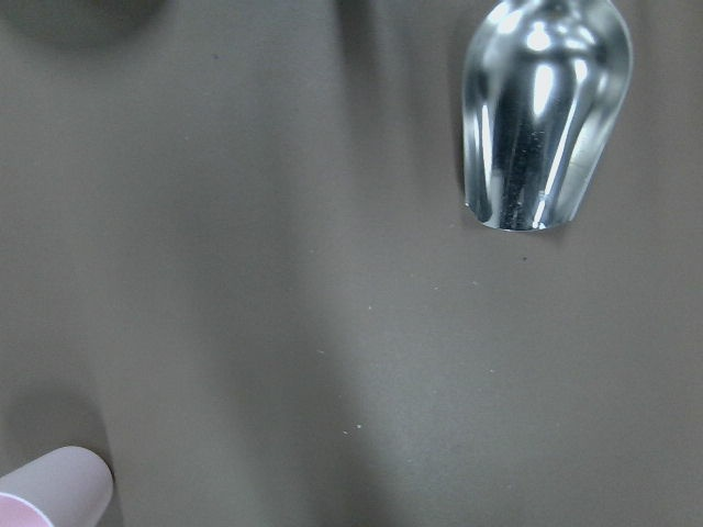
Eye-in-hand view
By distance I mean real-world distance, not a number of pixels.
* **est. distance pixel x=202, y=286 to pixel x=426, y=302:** 15.9 centimetres
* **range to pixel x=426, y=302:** 35.7 centimetres
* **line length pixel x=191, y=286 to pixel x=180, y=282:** 0.8 centimetres
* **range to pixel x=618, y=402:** 36.0 centimetres
